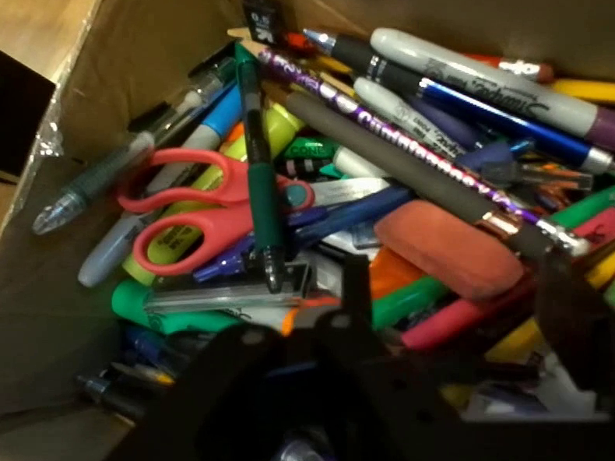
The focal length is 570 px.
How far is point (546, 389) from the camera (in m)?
0.192
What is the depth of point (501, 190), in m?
0.199
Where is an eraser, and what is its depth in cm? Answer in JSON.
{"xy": [448, 248], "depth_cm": 19.5}
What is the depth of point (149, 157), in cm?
23.3
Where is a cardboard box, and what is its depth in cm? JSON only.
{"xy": [12, 311], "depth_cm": 20.7}
